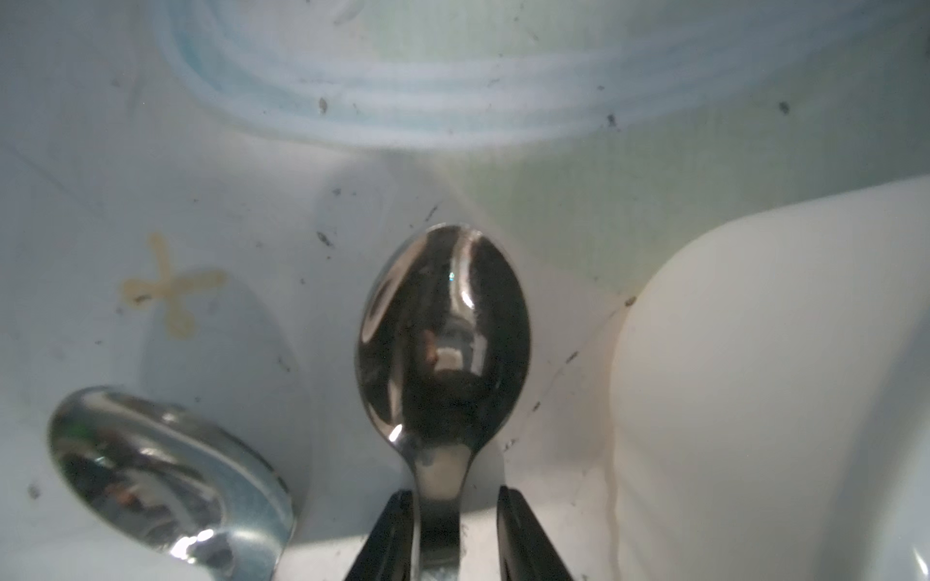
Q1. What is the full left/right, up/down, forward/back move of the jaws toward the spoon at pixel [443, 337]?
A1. Left 0.3 cm, up 4.5 cm, forward 0.7 cm

